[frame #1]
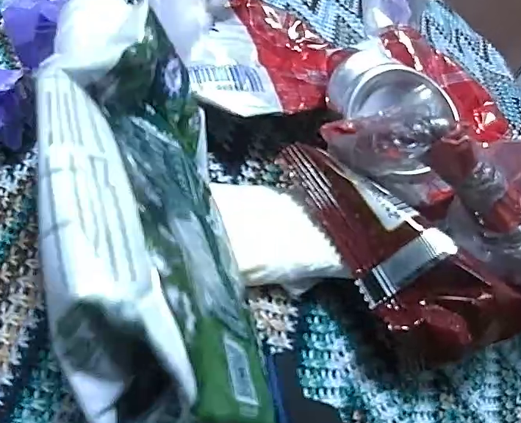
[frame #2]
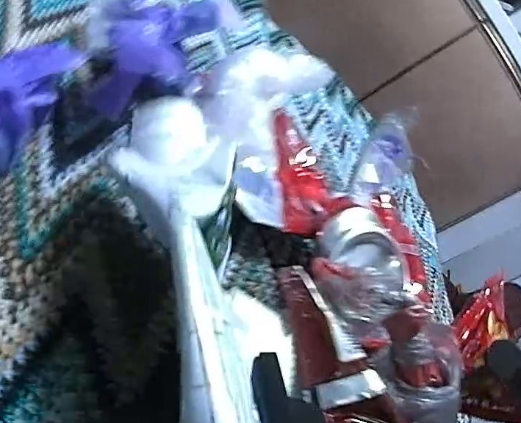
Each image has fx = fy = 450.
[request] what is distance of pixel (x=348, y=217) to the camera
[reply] 21.1cm
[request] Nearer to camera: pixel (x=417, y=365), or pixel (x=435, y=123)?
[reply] Pixel (x=417, y=365)
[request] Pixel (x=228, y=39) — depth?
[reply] 32.7cm
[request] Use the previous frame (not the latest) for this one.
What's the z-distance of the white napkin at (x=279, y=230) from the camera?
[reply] 14.4cm
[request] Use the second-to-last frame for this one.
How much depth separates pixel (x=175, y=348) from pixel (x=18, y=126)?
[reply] 6.9cm
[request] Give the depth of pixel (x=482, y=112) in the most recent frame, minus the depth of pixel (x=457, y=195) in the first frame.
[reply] 96.1cm
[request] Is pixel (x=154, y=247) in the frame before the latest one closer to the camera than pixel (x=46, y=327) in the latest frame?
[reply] Yes
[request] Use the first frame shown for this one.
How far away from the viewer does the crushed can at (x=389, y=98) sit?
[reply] 15.5cm
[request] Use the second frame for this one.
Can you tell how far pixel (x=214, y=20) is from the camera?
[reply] 19.6cm
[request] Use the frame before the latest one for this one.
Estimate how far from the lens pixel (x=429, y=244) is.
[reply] 13.6cm
